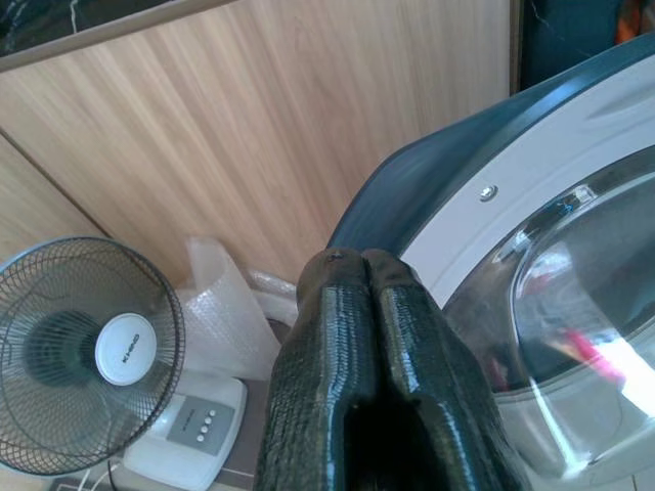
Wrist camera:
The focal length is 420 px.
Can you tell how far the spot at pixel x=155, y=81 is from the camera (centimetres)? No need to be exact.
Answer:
Approximately 65 cm
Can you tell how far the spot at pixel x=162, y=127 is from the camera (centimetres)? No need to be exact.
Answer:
Approximately 73 cm
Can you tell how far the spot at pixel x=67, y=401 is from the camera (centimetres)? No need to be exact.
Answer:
Approximately 60 cm
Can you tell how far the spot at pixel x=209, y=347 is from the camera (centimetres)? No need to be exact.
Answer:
Approximately 86 cm
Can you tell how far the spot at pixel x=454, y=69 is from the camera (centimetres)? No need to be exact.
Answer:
Approximately 53 cm
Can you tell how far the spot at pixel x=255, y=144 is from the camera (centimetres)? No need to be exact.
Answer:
Approximately 70 cm
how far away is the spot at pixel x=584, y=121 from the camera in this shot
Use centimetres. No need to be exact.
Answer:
Approximately 24 cm
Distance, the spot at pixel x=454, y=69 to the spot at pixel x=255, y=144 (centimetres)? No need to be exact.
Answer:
Approximately 34 cm
